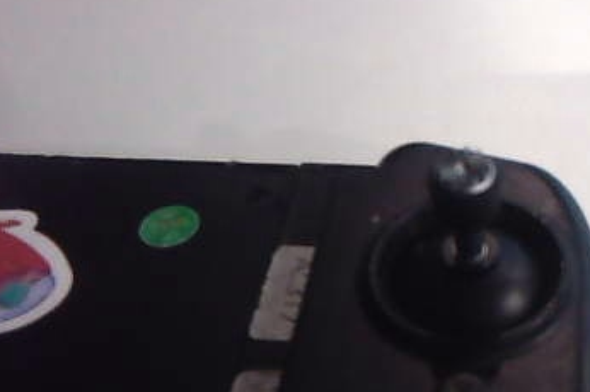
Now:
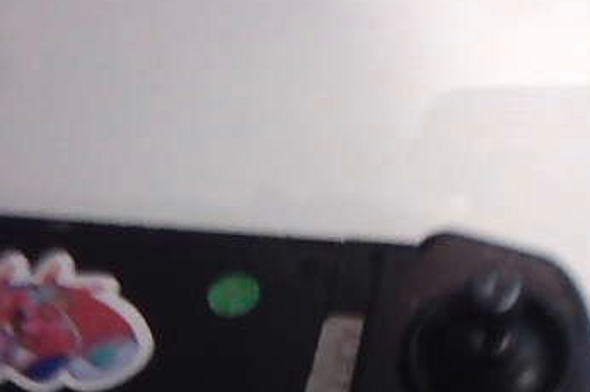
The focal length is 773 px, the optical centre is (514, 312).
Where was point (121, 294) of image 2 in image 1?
[38, 227]
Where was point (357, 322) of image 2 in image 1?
[309, 249]
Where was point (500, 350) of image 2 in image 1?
[478, 258]
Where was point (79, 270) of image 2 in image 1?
out of view
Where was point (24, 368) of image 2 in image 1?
out of view
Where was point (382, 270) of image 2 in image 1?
[342, 190]
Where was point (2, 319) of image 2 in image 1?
out of view
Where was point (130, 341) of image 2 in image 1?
[45, 278]
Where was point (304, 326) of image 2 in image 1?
[250, 256]
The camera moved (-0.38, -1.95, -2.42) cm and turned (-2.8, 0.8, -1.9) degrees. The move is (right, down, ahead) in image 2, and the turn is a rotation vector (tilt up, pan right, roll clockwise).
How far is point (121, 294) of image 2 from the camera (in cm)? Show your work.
Same point in image 1: (38, 227)
Lens distortion: small
Without the rotation = (38, 227) rotated by (2.8, -0.8, 1.9) degrees = (23, 171)
Disparity in y = 171 − 294 = -123 px
Pixels from centre = 171 − 312 = -141 px
Depth = (focal length × move down − pixels from centre × move ahead) ÷ disparity = (773 × (-1.95) − (-141) × (-2.42)) ÷ (-123) = (-1507.35 − 341.22) ÷ (-123) = -1848.57 ÷ (-123) = 15.0 cm
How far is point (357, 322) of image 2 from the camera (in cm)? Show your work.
Same point in image 1: (309, 249)
Lens distortion: small
Without the rotation = (309, 249) rotated by (2.8, -0.8, 1.9) degrees = (299, 203)
Disparity in y = 203 − 322 = -119 px
Pixels from centre = 203 − 312 = -109 px
Depth = (focal length × move down − pixels from centre × move ahead) ÷ disparity = (773 × (-1.95) − (-109) × (-2.42)) ÷ (-119) = (-1507.35 − 263.78) ÷ (-119) = -1771.13 ÷ (-119) = 14.9 cm
